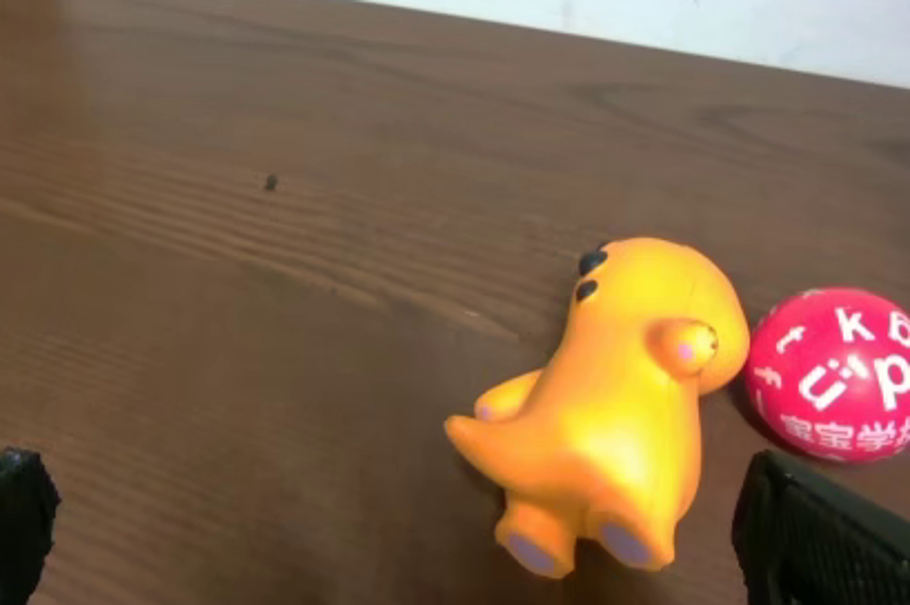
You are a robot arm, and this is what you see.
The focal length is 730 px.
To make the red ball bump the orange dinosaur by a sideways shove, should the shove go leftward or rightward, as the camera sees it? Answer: leftward
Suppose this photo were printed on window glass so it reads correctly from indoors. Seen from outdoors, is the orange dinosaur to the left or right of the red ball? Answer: right
